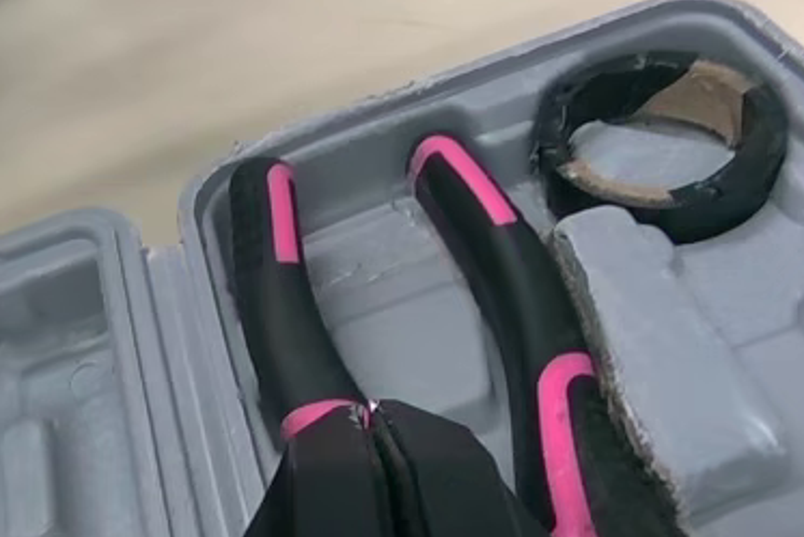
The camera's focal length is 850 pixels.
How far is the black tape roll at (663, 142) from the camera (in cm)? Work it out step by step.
Real size ≈ 4.5 cm
Endpoints: (539, 113), (779, 169)
Apparent size = √((779 - 539)² + (169 - 113)²) = 246 px
Depth = focal length · real size / apparent size = 850 · 4.5 / 246 = 15.5 cm
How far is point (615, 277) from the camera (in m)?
0.142
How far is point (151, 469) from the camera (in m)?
0.136
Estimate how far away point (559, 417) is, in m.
0.128
